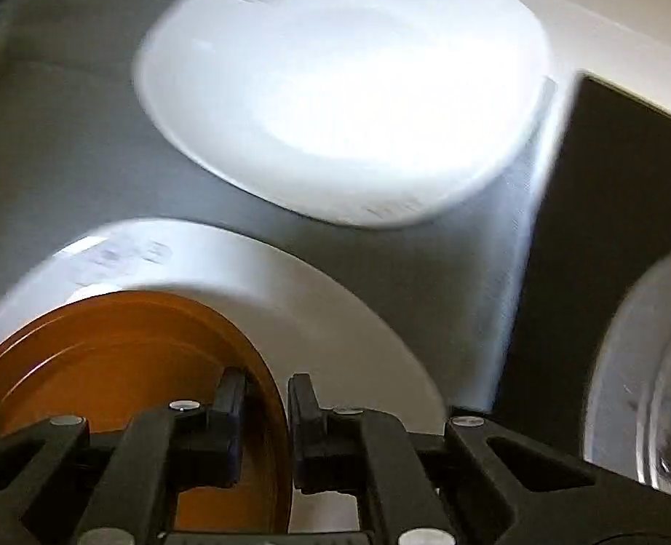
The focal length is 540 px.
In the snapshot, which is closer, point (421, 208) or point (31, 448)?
point (31, 448)

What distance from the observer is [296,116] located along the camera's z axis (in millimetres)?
252

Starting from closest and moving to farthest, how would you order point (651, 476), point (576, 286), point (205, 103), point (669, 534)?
point (669, 534)
point (651, 476)
point (576, 286)
point (205, 103)

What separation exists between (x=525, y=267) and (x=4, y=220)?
0.249m

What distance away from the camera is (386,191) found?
0.227 metres

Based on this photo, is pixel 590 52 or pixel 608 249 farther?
pixel 590 52

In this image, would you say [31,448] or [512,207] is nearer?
[31,448]

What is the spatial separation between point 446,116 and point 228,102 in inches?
4.21

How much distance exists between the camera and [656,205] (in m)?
0.230

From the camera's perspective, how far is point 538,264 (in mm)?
218

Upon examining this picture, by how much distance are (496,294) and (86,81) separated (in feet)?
0.806

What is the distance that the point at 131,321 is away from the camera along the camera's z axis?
159 millimetres

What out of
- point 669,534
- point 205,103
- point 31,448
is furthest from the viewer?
point 205,103

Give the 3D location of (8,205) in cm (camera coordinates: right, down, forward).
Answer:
(-16.7, -3.4, 24.1)

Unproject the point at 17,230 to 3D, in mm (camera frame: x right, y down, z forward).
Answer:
(-157, -21, 235)

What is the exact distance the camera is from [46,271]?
0.199 metres

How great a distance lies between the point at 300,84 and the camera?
0.858 ft

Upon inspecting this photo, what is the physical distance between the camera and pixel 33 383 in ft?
0.515

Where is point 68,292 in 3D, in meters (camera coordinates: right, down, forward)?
(-0.105, 0.008, 0.197)

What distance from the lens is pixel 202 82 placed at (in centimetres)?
26.2

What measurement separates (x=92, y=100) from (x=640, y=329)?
29.4 cm

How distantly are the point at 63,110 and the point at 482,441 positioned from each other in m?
0.278

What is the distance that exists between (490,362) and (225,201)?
131 mm
